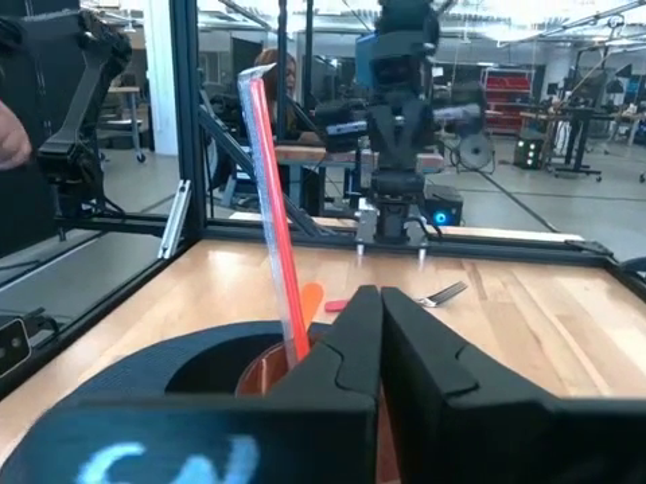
Of the fork seen at (442, 295) and pixel (189, 227), the more distant from the viewpoint is pixel (189, 227).
Of pixel (518, 347) and pixel (195, 100), the more distant from the viewpoint is pixel (195, 100).
Of pixel (407, 178) and pixel (358, 129), the more distant from the viewpoint is pixel (407, 178).
Of pixel (424, 281) and pixel (638, 78), the more distant from the viewpoint is pixel (638, 78).
The vector from pixel (189, 227) to the fork seen at (442, 295) has a length of 0.493 metres.
